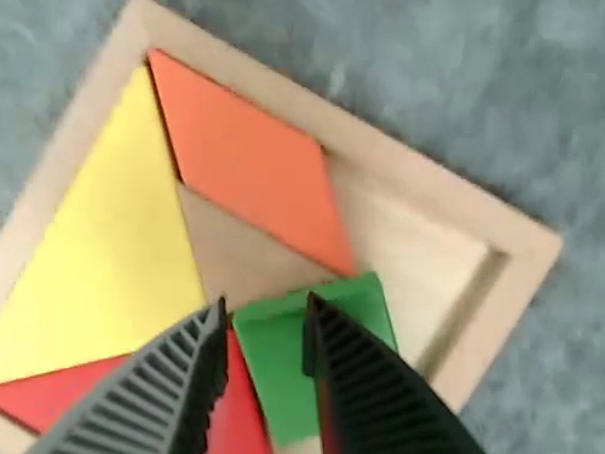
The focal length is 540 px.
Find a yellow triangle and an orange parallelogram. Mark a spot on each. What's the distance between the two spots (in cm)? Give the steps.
Yellow triangle: at (107, 256), depth ≈ 14.1 cm
Orange parallelogram: at (252, 170), depth ≈ 13.5 cm
Difference in the image plane ≈ 4.3 cm
Depth difference = 14.1 - 13.5 = 0.6 cm
Total distance = √(difference in the image plane² + depth difference²) = √(4.3² + 0.6²) = 4.3 cm
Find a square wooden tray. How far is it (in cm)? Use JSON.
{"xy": [408, 164], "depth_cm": 13.5}
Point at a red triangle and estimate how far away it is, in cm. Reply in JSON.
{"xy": [51, 394], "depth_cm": 14.5}
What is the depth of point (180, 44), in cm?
13.8
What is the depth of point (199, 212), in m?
0.137
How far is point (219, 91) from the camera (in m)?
0.135
